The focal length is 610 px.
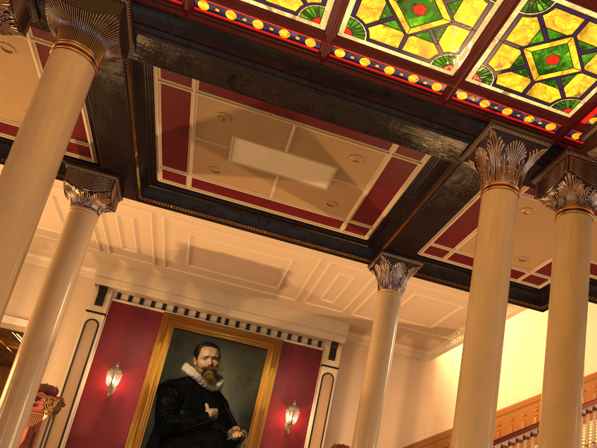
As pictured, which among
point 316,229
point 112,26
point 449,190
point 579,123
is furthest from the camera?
point 316,229

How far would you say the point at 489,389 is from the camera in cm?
487

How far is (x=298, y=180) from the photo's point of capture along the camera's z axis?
26.7 feet

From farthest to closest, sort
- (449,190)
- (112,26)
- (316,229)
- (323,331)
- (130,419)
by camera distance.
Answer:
1. (323,331)
2. (130,419)
3. (316,229)
4. (449,190)
5. (112,26)

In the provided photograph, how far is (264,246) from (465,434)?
20.3 ft

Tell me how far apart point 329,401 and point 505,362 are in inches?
184

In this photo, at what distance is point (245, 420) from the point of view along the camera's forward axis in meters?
12.2

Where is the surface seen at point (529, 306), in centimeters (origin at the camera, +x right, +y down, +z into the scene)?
(370, 128, 945)

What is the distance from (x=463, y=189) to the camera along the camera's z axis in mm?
6943

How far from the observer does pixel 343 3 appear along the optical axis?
5.40 metres

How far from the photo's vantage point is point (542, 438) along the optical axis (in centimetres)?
495

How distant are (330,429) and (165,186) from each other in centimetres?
666

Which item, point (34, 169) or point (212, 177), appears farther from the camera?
point (212, 177)

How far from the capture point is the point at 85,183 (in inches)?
324

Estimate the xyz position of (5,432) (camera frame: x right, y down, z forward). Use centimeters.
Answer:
(-327, 236, 694)

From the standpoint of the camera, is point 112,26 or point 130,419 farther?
point 130,419

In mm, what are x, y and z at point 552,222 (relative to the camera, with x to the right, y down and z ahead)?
(3247, -38, 7702)

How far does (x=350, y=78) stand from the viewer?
613 cm

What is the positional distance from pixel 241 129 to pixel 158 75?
107 cm

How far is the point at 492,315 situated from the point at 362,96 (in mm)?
2450

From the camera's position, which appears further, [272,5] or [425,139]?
[425,139]

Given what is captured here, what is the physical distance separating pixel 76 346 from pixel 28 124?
8.03 metres

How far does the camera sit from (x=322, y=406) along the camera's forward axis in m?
12.5
